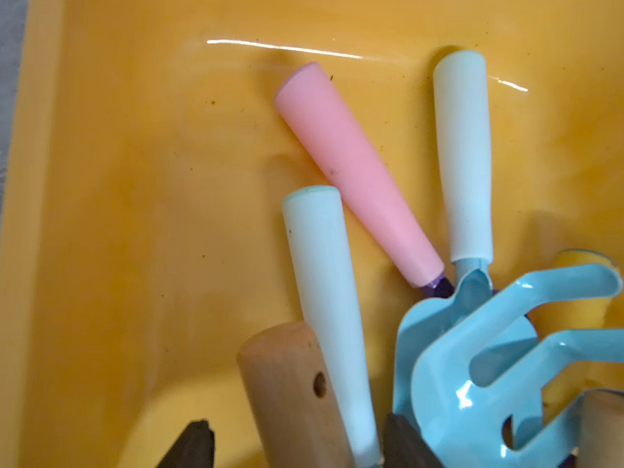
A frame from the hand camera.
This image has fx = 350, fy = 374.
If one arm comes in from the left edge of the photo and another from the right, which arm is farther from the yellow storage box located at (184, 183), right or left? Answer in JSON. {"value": "right"}
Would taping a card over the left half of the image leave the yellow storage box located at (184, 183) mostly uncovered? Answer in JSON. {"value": "no"}
